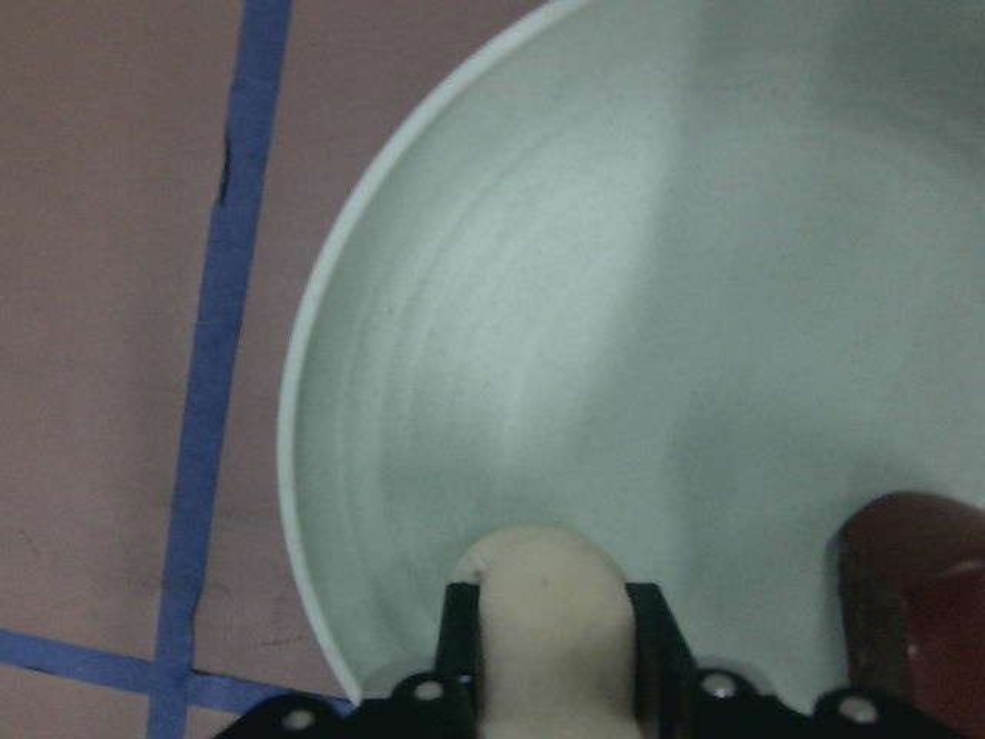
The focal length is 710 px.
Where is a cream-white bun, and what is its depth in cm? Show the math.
Location: (554, 618)
Edge pixels: (482, 648), (633, 625)
Span in pixels = sqrt((633 - 482)^2 + (648 - 625)^2) = 153 px
Physical span: about 2.9 cm
Distance from the camera = focal length * physical span / span in pixels = 710 * 2.9 / 153 = 13.5 cm
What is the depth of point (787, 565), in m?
0.164
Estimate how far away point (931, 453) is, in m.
0.158
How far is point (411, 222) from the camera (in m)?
0.140
